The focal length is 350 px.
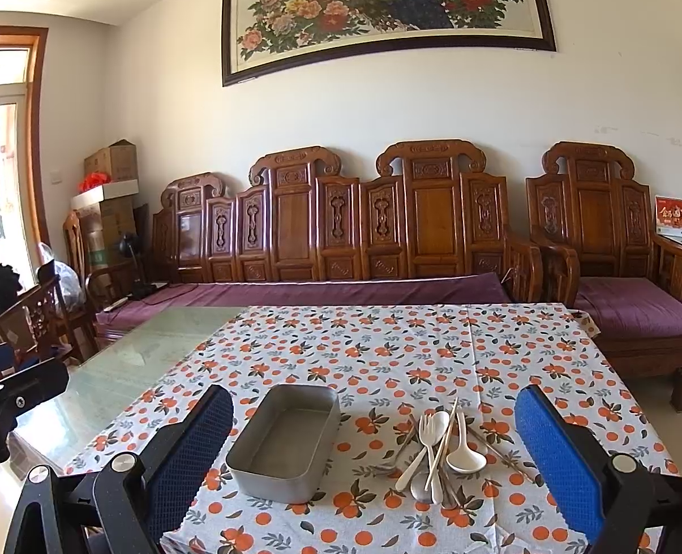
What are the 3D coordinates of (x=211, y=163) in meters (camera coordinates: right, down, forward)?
(-0.785, -0.678, 1.919)

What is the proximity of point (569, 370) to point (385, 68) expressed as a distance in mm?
1576

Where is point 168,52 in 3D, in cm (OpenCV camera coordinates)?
(-120.1, -151.6, 179.3)

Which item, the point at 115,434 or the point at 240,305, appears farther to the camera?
the point at 240,305

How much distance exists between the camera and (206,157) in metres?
1.916

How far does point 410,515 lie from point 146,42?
290.7 centimetres

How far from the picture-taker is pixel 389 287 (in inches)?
58.68

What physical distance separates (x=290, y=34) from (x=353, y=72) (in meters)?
0.443

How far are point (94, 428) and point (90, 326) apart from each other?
4.836 ft

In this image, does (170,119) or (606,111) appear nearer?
(606,111)

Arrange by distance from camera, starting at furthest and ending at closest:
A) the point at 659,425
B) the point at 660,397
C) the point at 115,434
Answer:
the point at 660,397 > the point at 659,425 > the point at 115,434

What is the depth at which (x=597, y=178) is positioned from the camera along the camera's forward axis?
1.289 metres

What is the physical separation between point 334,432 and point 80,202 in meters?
2.236

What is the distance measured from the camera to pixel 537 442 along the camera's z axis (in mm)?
86

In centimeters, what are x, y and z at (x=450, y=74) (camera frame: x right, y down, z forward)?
(50.6, -99.8, 143.6)

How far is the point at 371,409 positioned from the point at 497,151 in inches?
55.63

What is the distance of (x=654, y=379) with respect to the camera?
0.866 m

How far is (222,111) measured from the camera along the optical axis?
1809 mm

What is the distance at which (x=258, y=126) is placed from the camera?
1.776 metres

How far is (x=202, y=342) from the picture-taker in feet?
2.958

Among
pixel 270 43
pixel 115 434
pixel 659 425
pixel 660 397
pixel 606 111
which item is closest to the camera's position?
pixel 115 434

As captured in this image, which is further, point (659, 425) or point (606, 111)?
point (606, 111)

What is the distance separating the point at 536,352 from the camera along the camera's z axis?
2.142 ft
